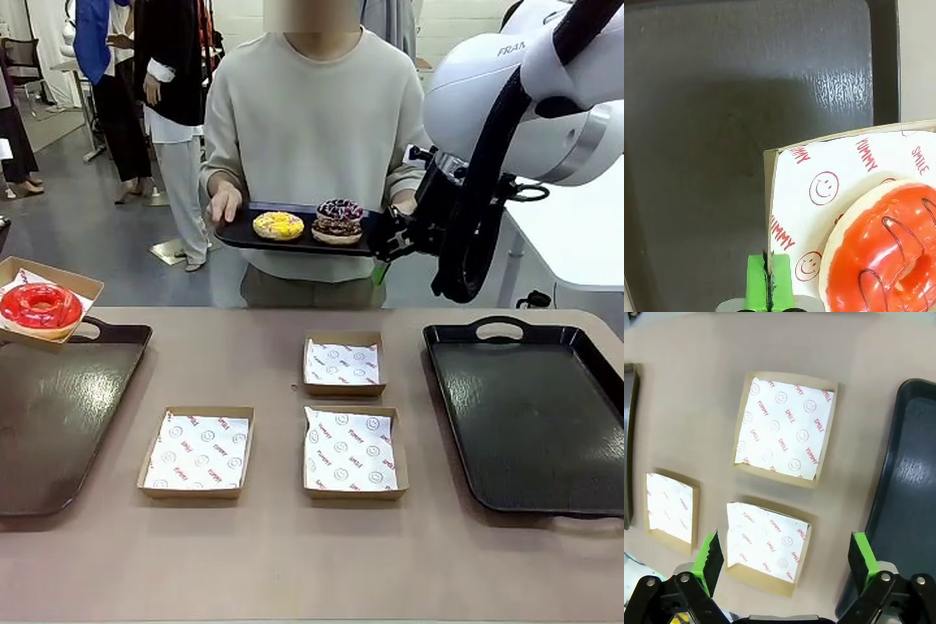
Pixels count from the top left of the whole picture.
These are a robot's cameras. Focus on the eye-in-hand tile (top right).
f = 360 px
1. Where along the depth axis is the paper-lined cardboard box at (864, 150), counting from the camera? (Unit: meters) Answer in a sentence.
In this image, the depth of the paper-lined cardboard box at (864, 150) is roughly 0.165 m.
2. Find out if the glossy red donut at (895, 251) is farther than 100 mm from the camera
Yes
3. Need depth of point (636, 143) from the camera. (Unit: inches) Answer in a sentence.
Point (636, 143) appears at a camera distance of 13.1 in.
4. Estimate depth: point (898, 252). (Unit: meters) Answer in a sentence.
The estimated depth of point (898, 252) from the camera is 0.165 m.
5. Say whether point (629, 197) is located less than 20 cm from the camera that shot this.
No
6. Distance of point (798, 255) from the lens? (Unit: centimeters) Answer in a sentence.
In camera coordinates, point (798, 255) has a depth of 16.6 cm.
